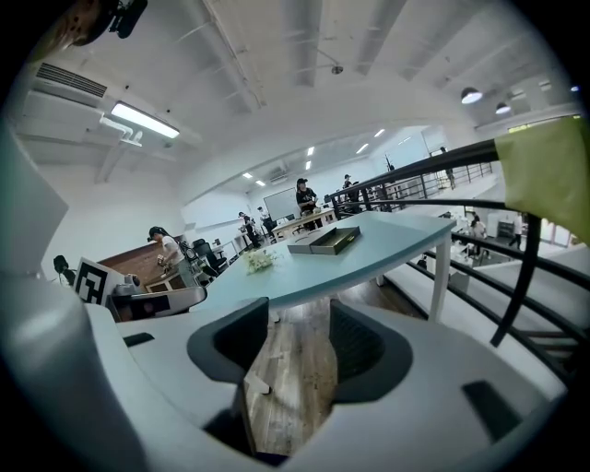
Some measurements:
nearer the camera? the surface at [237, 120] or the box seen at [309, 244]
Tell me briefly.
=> The box seen at [309, 244] is nearer.
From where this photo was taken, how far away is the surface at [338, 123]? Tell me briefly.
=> Somewhere near 8.2 ft.
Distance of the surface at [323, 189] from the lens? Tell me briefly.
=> Depth: 18.4 ft.
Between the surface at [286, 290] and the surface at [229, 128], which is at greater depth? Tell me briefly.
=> The more distant is the surface at [229, 128].
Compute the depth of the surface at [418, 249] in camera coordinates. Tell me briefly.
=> Around 1.3 ft.
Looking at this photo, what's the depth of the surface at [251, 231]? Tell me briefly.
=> That's 16.8 ft.
